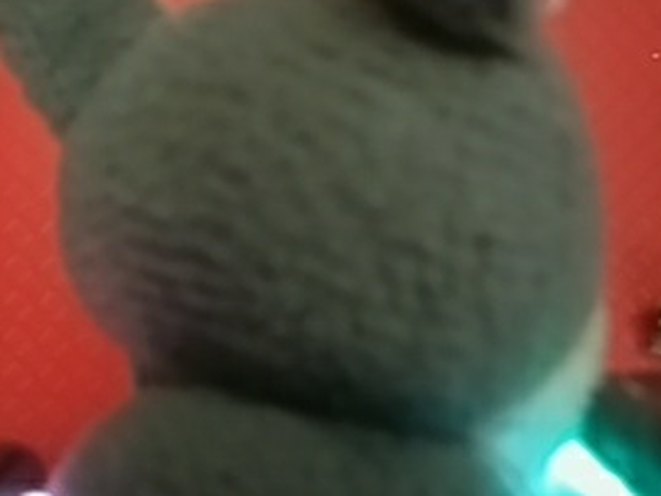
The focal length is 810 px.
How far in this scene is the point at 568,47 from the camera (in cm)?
26.6

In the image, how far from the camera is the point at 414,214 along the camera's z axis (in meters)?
0.06

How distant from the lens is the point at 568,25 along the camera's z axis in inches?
10.46

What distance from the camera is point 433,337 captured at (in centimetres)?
6.3

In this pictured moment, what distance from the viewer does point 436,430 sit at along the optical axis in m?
0.07

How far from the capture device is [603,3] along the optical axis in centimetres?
26.6
